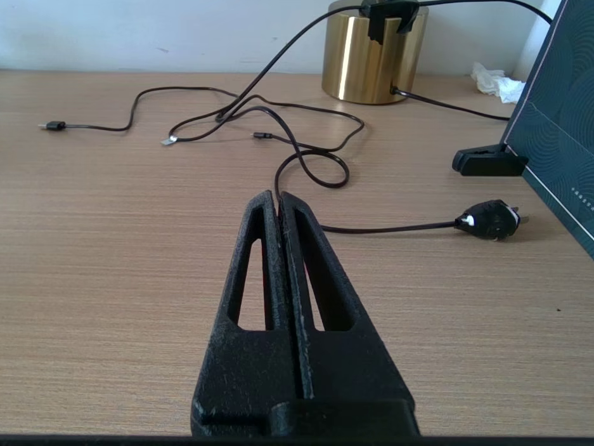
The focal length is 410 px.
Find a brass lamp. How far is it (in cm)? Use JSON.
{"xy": [373, 49], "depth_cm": 50.1}
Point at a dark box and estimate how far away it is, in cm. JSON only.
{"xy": [582, 148], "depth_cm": 34.4}
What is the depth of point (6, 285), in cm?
30.7
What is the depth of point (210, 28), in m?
0.61
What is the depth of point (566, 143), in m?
0.36
